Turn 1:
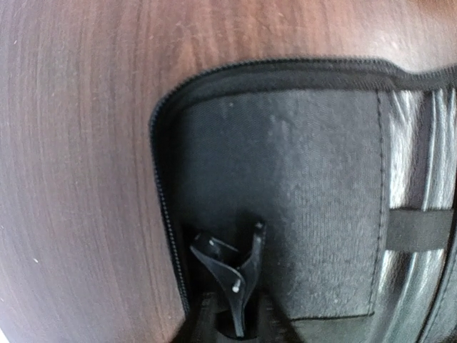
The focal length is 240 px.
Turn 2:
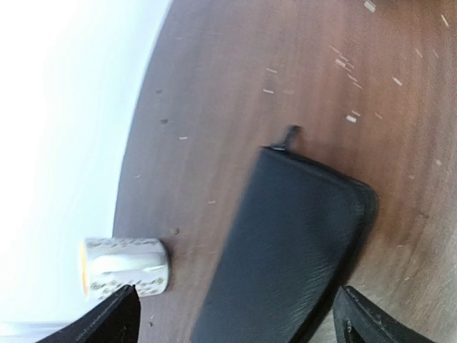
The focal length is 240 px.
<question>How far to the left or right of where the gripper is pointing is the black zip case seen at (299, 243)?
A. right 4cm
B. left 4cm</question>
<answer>A</answer>
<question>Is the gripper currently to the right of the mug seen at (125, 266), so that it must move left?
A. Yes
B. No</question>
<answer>A</answer>
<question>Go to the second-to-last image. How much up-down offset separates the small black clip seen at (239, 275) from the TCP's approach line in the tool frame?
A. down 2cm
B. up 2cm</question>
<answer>B</answer>
